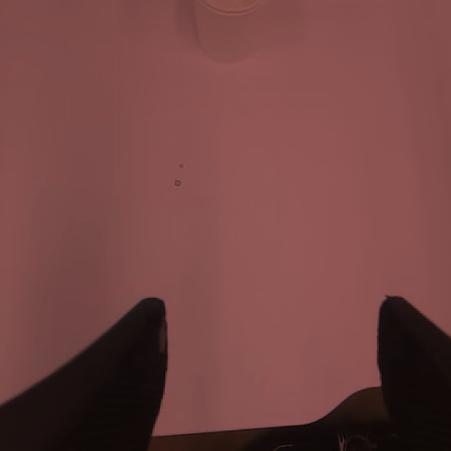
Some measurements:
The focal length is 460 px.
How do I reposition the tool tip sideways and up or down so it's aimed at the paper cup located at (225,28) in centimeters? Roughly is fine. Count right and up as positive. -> (-4, +8)
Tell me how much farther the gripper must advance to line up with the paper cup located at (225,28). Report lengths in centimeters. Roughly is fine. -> 35
